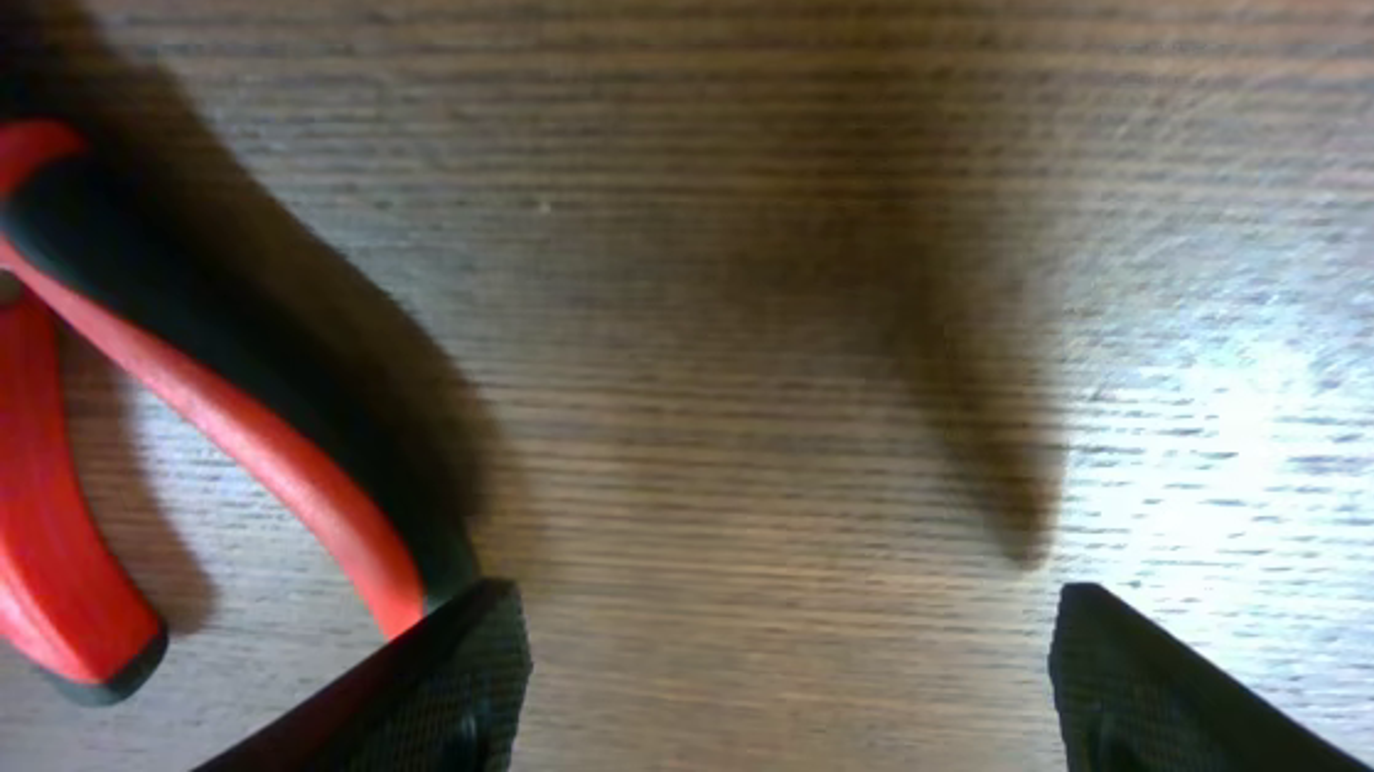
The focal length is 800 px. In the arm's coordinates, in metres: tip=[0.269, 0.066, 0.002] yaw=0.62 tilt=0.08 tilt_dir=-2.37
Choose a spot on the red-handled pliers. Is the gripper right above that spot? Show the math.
Red-handled pliers: pixel (94, 256)
Going straight down, the gripper lands at: (786, 549)
Gap right in the picture ≈ -0.073 m
Gap up in the picture ≈ 0.042 m
Picture right, in the arm's axes = (cos(yaw), sin(yaw)) = (cos(0.62), sin(0.62)) = (0.814, 0.581)
Picture up, in the arm's axes = (-sin(yaw), cos(yaw)) = (-0.581, 0.814)
Move = gap right * picture right + gap up * picture up = -0.073 * (0.814, 0.581) + 0.042 * (-0.581, 0.814) = (-0.084, -0.008) m
Goal = tip + move = (0.269, 0.066) + (-0.084, -0.008) = (0.185, 0.058) m
Distance to move = sqrt((-0.084)^2 + (-0.008)^2) = 0.084 m
Lined up (within 0.02 m)? 0.084 >= 0.02, so no
